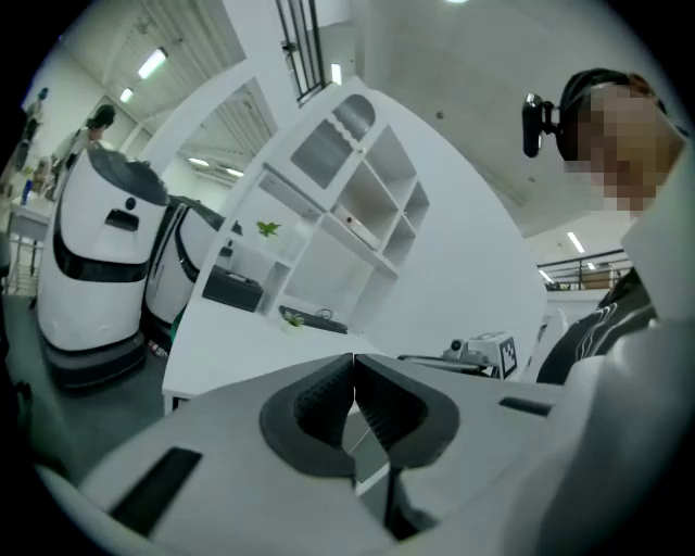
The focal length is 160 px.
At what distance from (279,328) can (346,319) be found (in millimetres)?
668

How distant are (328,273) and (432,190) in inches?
46.81

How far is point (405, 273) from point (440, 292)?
323 millimetres

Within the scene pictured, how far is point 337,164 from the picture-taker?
1.931ft

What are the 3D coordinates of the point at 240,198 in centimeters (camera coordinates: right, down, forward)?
(-34.2, -24.3, 43.1)

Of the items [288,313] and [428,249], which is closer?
[288,313]

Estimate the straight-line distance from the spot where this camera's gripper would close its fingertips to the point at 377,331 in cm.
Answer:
103.2

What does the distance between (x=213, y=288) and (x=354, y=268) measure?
89.5 centimetres

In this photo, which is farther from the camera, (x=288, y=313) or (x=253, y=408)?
(x=288, y=313)

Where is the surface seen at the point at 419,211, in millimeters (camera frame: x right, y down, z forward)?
(536, -492, 1147)

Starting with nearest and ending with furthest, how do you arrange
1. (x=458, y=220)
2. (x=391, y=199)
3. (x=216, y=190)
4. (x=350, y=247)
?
(x=391, y=199) < (x=350, y=247) < (x=458, y=220) < (x=216, y=190)

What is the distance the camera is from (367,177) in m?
0.77

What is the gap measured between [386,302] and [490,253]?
3.757 ft

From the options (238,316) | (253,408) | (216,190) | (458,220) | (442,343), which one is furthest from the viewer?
(216,190)

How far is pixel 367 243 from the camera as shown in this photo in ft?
2.72

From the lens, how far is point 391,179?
1.07 m

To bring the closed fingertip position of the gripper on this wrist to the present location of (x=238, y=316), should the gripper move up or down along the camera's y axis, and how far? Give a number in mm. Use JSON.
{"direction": "down", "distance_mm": 90}

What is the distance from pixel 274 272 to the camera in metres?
0.69

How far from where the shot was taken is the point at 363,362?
0.312ft

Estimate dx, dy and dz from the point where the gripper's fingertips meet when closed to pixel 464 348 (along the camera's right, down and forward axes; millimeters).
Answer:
(171, 60, 102)

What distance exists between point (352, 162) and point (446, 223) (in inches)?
40.61

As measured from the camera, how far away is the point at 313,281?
3.445ft

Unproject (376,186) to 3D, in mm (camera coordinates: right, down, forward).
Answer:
(144, -479, 806)

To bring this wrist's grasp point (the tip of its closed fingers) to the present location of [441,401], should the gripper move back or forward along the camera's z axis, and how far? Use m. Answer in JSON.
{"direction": "back", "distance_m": 0.060}

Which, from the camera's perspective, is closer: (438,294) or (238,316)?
(238,316)

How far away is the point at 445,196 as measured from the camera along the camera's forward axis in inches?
51.16

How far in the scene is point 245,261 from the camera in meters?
1.27
